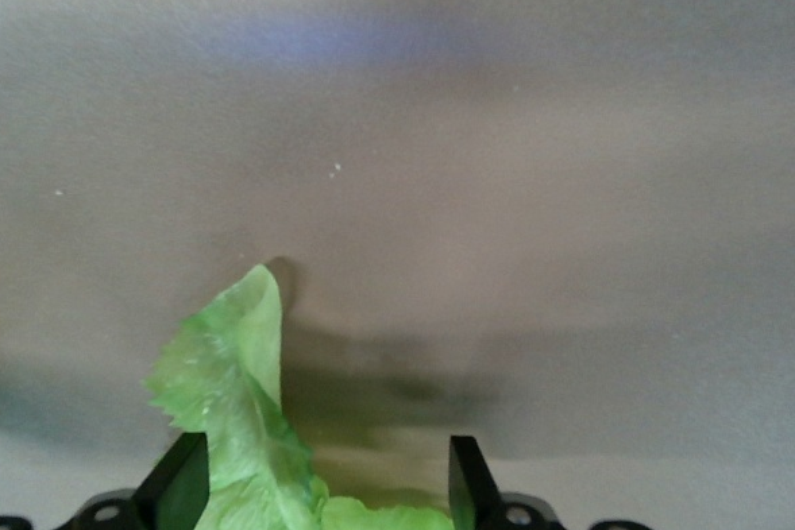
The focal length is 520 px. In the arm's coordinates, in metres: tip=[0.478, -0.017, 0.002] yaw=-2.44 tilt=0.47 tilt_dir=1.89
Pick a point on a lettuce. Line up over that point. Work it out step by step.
Lettuce: at (271, 527)
Where the gripper would land: (332, 456)
Offset right in the picture ≈ -0.016 m
Offset up in the picture ≈ -0.016 m
Picture right, in the arm's axes = (cos(yaw), sin(yaw)) = (cos(-2.44), sin(-2.44)) = (-0.764, -0.645)
Picture up, in the arm's axes = (-sin(yaw), cos(yaw)) = (0.645, -0.764)
Move = offset right × picture right + offset up × picture up = -0.016 × (-0.764, -0.645) + (-0.016) × (0.645, -0.764) = (0.002, 0.023) m
Goal = tip + move = (0.478, -0.017) + (0.002, 0.023) = (0.480, 0.006) m
Distance to move = √(0.002² + 0.023²) = 0.023 m
Lined up before the move (within 0.02 m)? 0.023 ≥ 0.02, so no
